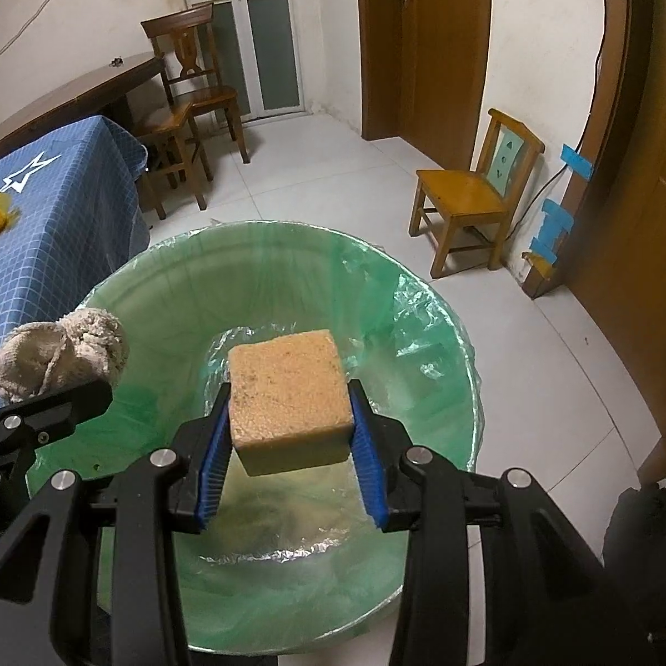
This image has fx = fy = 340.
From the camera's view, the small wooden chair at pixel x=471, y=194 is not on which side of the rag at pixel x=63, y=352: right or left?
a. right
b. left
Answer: b.
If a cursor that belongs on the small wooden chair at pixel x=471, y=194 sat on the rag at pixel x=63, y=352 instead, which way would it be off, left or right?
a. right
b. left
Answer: b.
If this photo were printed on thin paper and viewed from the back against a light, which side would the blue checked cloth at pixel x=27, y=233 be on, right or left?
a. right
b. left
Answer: a.
